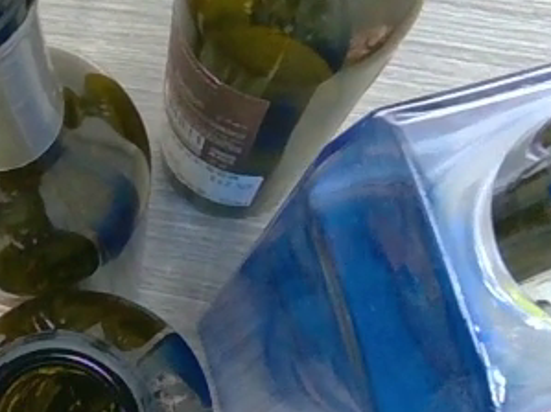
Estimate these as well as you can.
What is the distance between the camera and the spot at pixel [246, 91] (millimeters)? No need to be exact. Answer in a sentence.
The distance from the camera to the spot at pixel [246, 91] is 261 millimetres.
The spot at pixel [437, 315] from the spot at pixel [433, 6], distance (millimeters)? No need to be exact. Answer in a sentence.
The distance from the spot at pixel [437, 315] to the spot at pixel [433, 6] is 353 millimetres.
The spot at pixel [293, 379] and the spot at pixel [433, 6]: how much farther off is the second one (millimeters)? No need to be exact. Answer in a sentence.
Compared with the spot at pixel [293, 379], the spot at pixel [433, 6] is farther from the lens by 243 millimetres.
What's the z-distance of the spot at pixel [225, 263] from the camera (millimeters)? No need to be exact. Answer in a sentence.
In camera coordinates, the spot at pixel [225, 263] has a depth of 411 millimetres.
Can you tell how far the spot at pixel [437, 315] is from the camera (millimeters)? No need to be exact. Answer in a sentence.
The range from the camera to the spot at pixel [437, 315] is 139 millimetres.
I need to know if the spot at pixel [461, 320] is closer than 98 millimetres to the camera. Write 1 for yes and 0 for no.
0
